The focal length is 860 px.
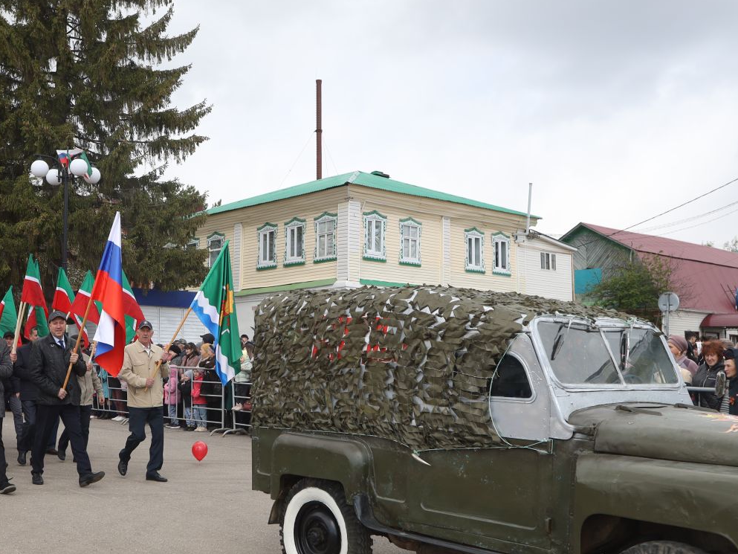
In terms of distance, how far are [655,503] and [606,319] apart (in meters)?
1.78

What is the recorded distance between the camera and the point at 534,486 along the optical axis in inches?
195

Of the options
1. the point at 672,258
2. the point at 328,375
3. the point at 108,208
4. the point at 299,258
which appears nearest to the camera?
the point at 328,375

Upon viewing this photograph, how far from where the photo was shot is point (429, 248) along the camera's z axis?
35521 mm

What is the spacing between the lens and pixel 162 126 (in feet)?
90.3

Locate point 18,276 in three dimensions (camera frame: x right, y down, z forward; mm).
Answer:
(-10741, -25, 25638)

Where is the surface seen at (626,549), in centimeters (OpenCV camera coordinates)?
(132, 141, 455)

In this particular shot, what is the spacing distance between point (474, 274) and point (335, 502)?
103 ft

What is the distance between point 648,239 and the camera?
51.0 m

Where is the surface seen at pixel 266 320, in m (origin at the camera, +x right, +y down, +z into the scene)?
(-0.82, 0.34, 6.81)

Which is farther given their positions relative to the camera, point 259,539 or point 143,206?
point 143,206

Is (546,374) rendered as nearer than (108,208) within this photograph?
Yes

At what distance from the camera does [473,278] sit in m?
36.9

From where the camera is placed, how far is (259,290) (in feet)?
117

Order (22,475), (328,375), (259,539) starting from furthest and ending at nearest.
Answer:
(22,475), (259,539), (328,375)

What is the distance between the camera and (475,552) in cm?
520

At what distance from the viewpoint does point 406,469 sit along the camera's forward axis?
18.4ft

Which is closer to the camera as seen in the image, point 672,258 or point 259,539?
point 259,539

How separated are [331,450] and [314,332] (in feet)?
2.94

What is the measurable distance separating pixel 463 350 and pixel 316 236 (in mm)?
28961

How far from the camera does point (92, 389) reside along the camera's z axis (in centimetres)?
1191

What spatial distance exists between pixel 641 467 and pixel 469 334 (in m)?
1.38

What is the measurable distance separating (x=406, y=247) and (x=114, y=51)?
1410 cm
